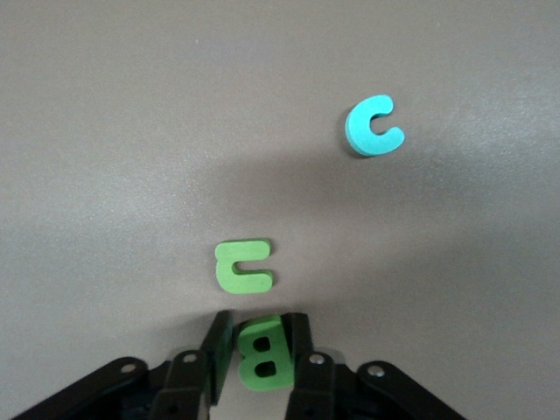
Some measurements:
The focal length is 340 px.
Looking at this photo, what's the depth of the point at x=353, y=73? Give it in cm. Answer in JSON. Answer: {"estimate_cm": 15}
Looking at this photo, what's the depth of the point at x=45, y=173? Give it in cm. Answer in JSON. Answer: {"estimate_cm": 15}
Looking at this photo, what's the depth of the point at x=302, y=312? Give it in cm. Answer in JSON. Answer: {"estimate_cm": 16}
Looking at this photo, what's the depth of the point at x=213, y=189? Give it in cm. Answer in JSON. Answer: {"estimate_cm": 15}
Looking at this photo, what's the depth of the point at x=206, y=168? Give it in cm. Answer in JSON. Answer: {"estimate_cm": 15}
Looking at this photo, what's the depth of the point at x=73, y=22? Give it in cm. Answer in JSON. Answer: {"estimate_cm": 15}
